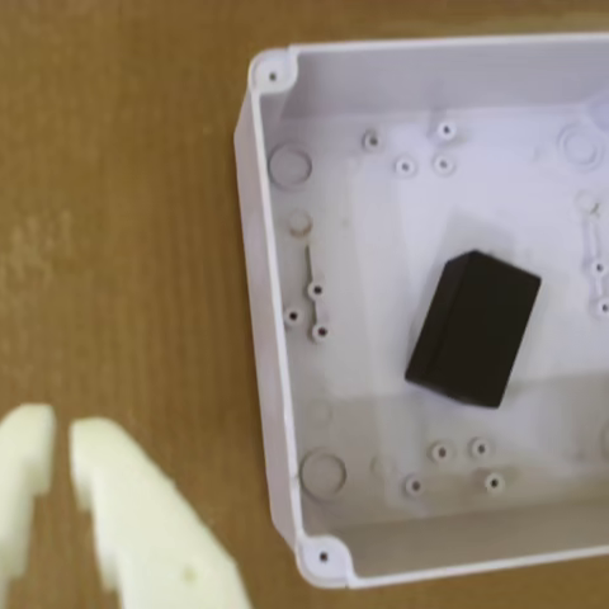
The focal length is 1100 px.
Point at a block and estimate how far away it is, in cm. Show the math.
Position in the image: (473, 329)
Edge pixels: (449, 397), (497, 259)
Size in pixels = sqrt((497 - 449)**2 + (397 - 259)**2) = 146 px
Actual size ~ 3.7 cm
Distance = focal length * actual size / size in pixels = 1100 * 3.7 / 146 = 27.9 cm
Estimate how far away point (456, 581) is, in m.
0.290
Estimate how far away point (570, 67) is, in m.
0.284
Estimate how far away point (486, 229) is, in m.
0.298
